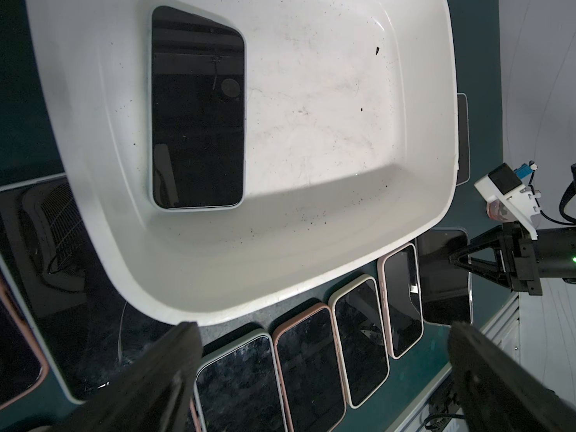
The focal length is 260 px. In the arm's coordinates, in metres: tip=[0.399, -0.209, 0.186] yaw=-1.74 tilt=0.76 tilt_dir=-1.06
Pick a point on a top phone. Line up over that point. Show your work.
Top phone: pixel (196, 47)
Going straight down, the gripper lands at: (217, 253)
Offset right in the image ~ -0.014 m
Offset up in the image ~ 0.155 m
Image right, in the arm's axes = (cos(yaw), sin(yaw)) = (cos(-1.74), sin(-1.74)) = (-0.168, -0.986)
Image up, in the arm's axes = (-sin(yaw), cos(yaw)) = (0.986, -0.168)
Move = offset right * image right + offset up * image up = -0.014 * (-0.168, -0.986) + 0.155 * (0.986, -0.168) = (0.155, -0.012) m
Goal = tip + move = (0.399, -0.209) + (0.155, -0.012) = (0.554, -0.221) m
Distance to move = sqrt(0.155**2 + (-0.012)**2) = 0.155 m
Already lined up (within 0.02 m)? 0.155 >= 0.02, so no
